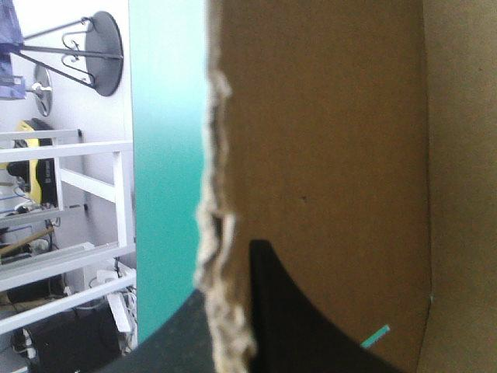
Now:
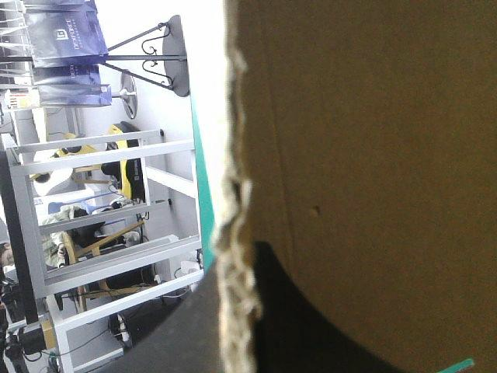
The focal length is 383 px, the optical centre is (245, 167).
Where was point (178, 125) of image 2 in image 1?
[98, 125]
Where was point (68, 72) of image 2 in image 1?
out of view
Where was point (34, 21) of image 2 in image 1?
out of view
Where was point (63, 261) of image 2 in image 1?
out of view
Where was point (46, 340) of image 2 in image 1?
out of view
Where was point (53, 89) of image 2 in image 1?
out of view
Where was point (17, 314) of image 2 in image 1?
out of view
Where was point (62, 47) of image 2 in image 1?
out of view
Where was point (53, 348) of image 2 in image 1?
out of view
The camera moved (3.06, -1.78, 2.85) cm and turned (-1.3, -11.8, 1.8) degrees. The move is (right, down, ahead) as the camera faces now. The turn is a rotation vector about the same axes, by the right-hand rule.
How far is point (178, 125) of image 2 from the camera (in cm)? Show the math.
Match in image 1: (98, 125)
Lens distortion: small
Without the rotation = (98, 125) rotated by (1.3, 11.8, -1.8) degrees = (181, 122)
Parallax in x = 181 - 178 = 3 px, too small to triangulate
Estimated depth ~ 251.0 cm
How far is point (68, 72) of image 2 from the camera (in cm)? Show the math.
Match in image 1: out of view, so can't triangulate
Estimated depth ~ 231.4 cm
